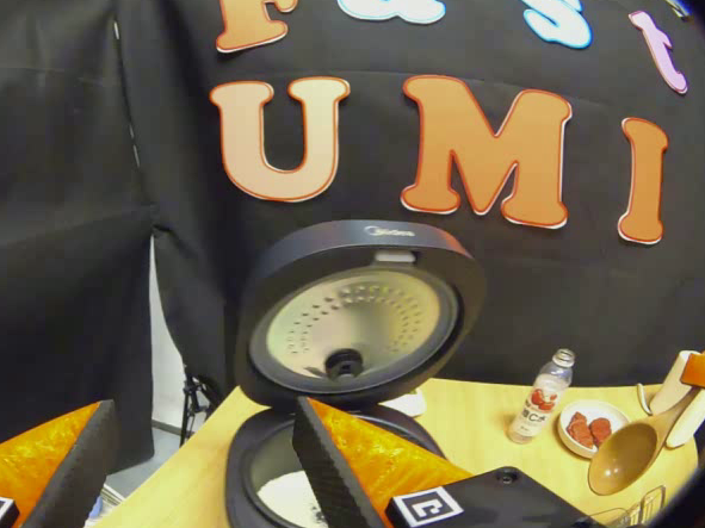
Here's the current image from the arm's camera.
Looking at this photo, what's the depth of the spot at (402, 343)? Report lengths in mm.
Its depth is about 400 mm.
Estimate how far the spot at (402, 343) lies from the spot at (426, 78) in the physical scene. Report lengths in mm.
Just about 590 mm.
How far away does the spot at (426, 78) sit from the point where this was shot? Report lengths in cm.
I'd estimate 68.6 cm.
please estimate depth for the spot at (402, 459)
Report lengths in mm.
Depth: 106 mm.
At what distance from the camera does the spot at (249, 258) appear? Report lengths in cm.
Somewhere near 94.2 cm.
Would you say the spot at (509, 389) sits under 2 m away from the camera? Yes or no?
Yes
